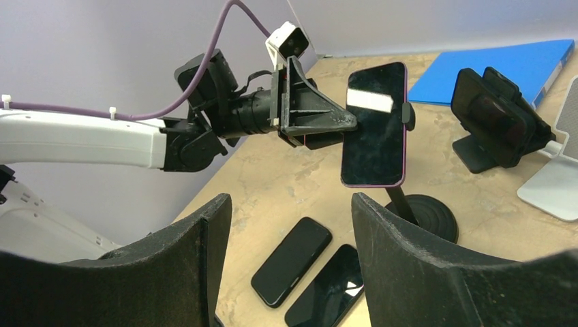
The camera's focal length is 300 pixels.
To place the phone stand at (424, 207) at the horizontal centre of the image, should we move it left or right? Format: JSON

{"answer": "left"}

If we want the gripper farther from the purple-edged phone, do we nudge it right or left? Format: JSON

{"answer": "left"}

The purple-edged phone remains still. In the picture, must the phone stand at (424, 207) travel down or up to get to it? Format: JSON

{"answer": "up"}

